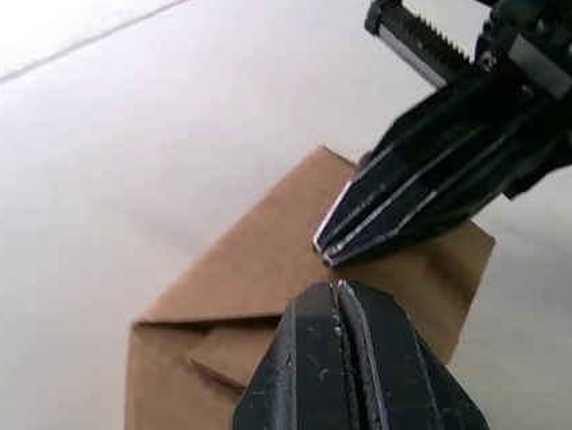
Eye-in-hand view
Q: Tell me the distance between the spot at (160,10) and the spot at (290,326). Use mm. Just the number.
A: 332
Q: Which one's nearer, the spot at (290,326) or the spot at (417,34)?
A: spot at (290,326)
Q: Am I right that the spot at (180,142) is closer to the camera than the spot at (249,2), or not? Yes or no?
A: yes
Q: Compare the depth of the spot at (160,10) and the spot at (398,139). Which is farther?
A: spot at (160,10)
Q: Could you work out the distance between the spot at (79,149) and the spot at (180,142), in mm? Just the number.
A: 48
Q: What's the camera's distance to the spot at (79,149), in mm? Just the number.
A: 246
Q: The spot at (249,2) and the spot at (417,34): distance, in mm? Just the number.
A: 262
